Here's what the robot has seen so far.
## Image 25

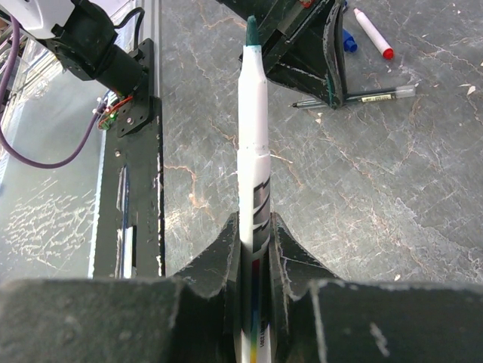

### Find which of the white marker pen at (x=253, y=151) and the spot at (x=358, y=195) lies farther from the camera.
the spot at (x=358, y=195)

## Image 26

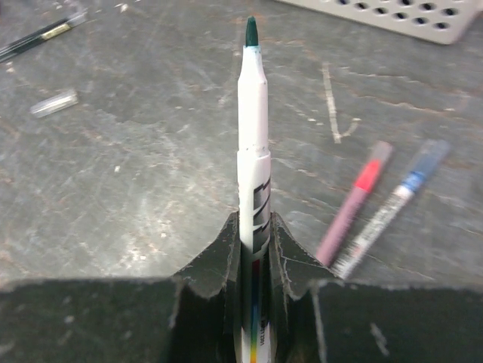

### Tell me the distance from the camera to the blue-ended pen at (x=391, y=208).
225 mm

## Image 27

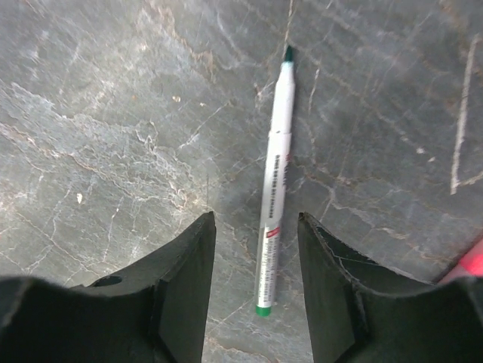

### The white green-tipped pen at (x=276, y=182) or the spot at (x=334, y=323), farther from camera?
the white green-tipped pen at (x=276, y=182)

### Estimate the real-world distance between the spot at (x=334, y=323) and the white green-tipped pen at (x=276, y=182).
84 mm

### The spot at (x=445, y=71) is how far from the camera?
133 mm

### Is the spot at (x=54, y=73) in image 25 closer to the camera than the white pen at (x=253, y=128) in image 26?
no

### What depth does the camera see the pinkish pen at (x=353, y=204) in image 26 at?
231 mm

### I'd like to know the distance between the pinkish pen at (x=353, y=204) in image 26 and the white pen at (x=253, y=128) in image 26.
163 mm

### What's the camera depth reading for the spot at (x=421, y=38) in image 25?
288 mm

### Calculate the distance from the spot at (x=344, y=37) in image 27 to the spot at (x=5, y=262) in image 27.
215 mm

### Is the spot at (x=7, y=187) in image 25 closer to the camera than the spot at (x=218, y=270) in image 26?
no

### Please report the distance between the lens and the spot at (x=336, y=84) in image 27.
140 mm

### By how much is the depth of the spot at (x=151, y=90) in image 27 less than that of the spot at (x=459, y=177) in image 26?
76 mm

